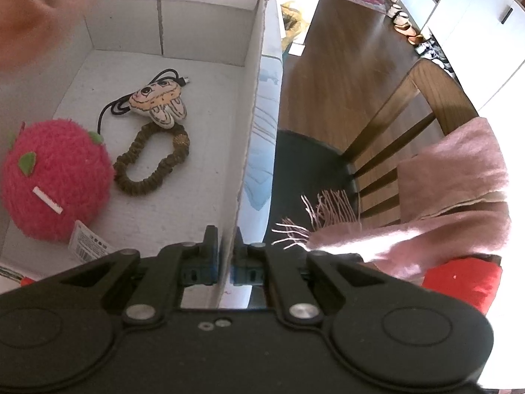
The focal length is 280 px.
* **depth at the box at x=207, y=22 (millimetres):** 270
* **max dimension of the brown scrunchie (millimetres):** 83
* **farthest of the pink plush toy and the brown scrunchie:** brown scrunchie
